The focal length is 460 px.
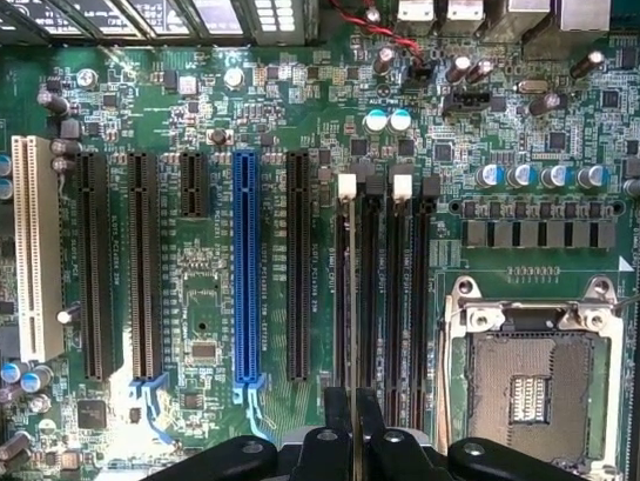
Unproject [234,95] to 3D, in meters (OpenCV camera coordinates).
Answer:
(-0.034, -0.057, 0.185)

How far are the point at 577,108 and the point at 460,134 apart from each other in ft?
0.16

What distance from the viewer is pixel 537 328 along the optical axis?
0.19 m

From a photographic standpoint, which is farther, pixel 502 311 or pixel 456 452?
pixel 502 311

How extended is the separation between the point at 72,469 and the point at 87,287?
3.17 inches

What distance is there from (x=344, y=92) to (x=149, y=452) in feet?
0.55

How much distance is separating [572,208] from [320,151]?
104 mm

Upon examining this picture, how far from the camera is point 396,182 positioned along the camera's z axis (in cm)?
16.8

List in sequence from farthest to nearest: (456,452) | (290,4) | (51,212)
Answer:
1. (51,212)
2. (290,4)
3. (456,452)

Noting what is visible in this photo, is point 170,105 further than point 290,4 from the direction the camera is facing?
Yes

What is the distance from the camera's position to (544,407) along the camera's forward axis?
0.19 m

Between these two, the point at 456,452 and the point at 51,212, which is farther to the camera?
the point at 51,212

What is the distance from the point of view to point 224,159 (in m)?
0.19

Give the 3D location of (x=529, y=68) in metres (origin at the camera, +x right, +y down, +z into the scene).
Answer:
(0.083, -0.068, 0.185)

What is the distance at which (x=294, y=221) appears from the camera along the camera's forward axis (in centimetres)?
18.1

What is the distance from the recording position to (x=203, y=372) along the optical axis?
0.619 ft

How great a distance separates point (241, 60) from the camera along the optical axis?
0.18m

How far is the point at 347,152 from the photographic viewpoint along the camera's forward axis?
18.6 centimetres

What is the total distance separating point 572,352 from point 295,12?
16.8cm

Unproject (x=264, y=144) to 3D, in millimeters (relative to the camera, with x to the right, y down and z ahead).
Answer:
(-22, -38, 185)

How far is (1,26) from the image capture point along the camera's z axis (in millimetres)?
167

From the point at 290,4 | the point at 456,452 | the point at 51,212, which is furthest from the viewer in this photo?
the point at 51,212

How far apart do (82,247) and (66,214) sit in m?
0.02
